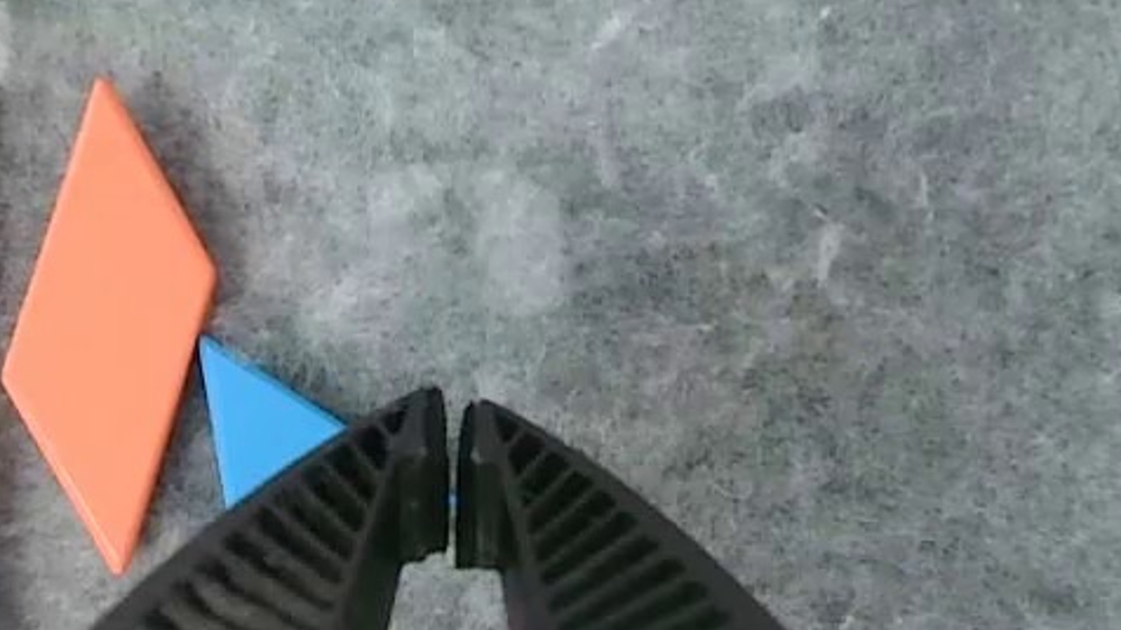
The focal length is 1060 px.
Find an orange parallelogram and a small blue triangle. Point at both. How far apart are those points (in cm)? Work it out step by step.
Orange parallelogram: pixel (111, 316), depth ≈ 16.2 cm
Small blue triangle: pixel (262, 426), depth ≈ 16.3 cm
Gap in the image plane ≈ 2.8 cm
Depth gap = 16.3 - 16.2 = 0.1 cm
Distance = sqrt(gap in the image plane^2 + depth gap^2) = sqrt(2.8^2 + 0.1^2) = 2.8 cm
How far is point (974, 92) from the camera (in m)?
0.181
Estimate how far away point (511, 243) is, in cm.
17.4
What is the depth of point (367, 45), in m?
0.175
